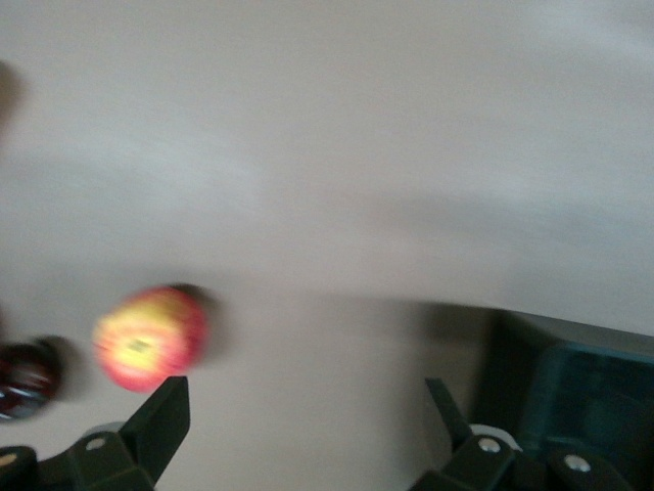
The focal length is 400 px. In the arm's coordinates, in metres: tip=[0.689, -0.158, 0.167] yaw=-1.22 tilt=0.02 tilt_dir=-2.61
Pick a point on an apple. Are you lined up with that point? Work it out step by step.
Apple: at (149, 339)
Going straight down, the gripper lands at: (317, 302)
Error right in the picture ≈ -0.114 m
Error up in the picture ≈ -0.008 m
Picture right, in the arm's axes = (cos(yaw), sin(yaw)) = (cos(-1.22), sin(-1.22)) = (0.344, -0.939)
Picture up, in the arm's axes = (-sin(yaw), cos(yaw)) = (0.939, 0.344)
Move = error right × picture right + error up × picture up = -0.114 × (0.344, -0.939) + (-0.008) × (0.939, 0.344) = (-0.047, 0.104) m
Goal = tip + move = (0.689, -0.158) + (-0.047, 0.104) = (0.642, -0.054) m
Length of the move = √((-0.047)² + 0.104²) = 0.114 m
Lined up (within 0.02 m)? 0.114 ≥ 0.02, so no
